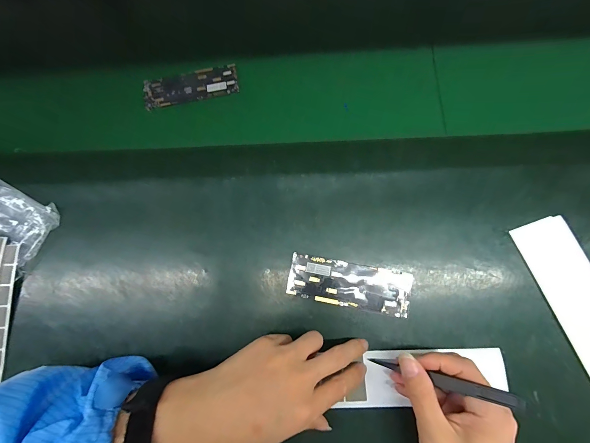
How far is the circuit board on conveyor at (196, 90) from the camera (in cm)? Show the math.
Edges: (143, 96), (237, 77)
Physical span parallel to the image plane: about 12.3 cm
Apparent span = sqrt((237 - 143)^2 + (96 - 77)^2) = 96 px
Focal length: about 270 px
Distance from the camera = focal length * physical span / apparent span = 270 * 12.3 / 96 = 34.6 cm
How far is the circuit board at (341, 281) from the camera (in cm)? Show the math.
Edges: (289, 273), (410, 295)
Physical span parallel to the image plane: about 12.7 cm
Apparent span = sqrt((410 - 289)^2 + (295 - 273)^2) = 123 px
Distance from the camera = focal length * physical span / apparent span = 270 * 12.7 / 123 = 27.9 cm
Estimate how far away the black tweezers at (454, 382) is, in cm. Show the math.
Edges: (369, 361), (524, 405)
Physical span parallel to the image plane: about 13.3 cm
Apparent span = sqrt((524 - 369)^2 + (405 - 361)^2) = 161 px
Distance from the camera = focal length * physical span / apparent span = 270 * 13.3 / 161 = 22.3 cm
